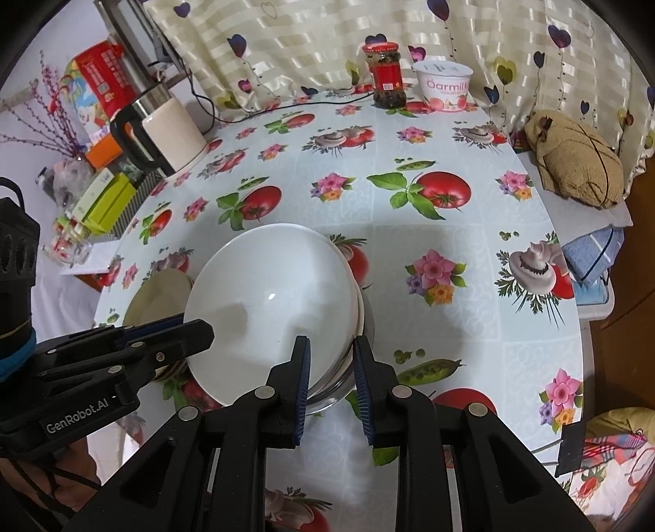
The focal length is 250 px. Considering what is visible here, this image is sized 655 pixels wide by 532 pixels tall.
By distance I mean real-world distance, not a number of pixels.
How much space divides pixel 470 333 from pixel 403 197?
169 millimetres

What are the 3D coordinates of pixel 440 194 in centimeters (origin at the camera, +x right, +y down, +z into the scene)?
(13.2, -9.7, 26.0)

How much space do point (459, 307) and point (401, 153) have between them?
23.3 cm

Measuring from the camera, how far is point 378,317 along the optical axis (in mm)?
215

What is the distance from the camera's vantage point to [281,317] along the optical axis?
6.77 inches

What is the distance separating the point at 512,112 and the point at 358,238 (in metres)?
0.574

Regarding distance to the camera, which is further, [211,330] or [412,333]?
[412,333]

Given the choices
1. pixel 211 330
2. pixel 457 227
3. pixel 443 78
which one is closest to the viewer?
pixel 211 330

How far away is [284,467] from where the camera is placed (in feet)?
0.555

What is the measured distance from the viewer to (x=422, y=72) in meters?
0.305

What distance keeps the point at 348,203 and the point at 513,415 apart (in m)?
0.280

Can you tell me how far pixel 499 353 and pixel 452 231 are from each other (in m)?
0.129

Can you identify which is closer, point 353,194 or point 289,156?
point 353,194

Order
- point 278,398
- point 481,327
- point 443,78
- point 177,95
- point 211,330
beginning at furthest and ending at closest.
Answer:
1. point 177,95
2. point 443,78
3. point 481,327
4. point 211,330
5. point 278,398

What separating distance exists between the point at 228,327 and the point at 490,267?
0.763ft

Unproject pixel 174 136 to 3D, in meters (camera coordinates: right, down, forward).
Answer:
(-0.340, -0.318, 0.421)

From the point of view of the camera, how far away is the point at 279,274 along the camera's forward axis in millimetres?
169

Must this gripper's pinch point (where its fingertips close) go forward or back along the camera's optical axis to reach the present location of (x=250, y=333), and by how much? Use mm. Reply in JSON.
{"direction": "forward", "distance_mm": 40}

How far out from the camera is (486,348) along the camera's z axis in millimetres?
174

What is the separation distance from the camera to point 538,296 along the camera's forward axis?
175 mm

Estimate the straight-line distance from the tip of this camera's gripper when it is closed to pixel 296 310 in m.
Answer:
0.047

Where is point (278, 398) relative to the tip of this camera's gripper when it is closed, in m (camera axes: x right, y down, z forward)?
(-0.017, 0.003, -0.054)

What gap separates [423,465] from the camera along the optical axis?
0.046 meters

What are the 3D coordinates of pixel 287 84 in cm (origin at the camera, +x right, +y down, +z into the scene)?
(-9.6, -47.7, 47.8)

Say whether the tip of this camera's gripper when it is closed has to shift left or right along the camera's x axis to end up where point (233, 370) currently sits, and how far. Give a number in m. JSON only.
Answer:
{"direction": "left", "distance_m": 0.062}

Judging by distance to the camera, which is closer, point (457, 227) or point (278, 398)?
point (278, 398)

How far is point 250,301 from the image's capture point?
173 mm
